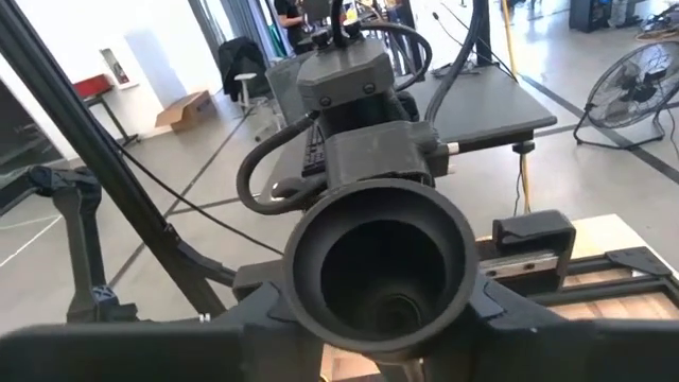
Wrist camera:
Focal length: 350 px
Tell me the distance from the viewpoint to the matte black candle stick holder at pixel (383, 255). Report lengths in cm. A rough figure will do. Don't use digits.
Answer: nine centimetres
